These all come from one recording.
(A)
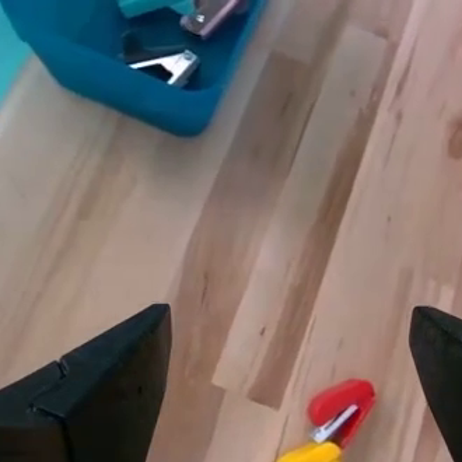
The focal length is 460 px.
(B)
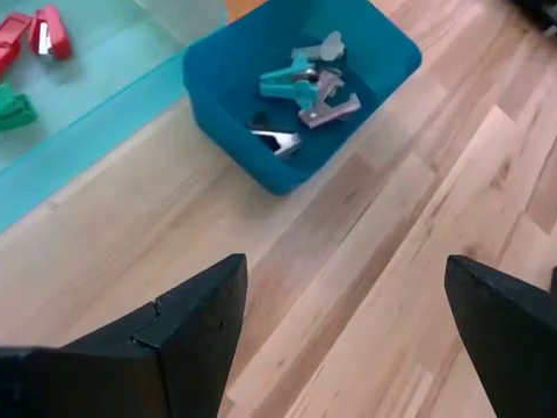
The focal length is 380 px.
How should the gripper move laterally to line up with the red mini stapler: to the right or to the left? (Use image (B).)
Left

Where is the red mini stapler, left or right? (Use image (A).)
Right

